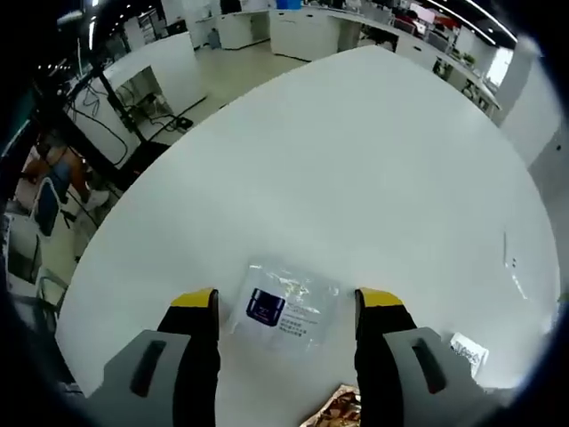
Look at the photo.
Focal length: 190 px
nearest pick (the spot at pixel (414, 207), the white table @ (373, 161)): spot at pixel (414, 207)
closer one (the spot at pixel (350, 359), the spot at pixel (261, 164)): spot at pixel (350, 359)
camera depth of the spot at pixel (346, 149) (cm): 18
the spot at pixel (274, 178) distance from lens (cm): 17
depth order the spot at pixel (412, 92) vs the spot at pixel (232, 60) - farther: spot at pixel (232, 60)
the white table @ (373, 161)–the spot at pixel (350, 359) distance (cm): 18
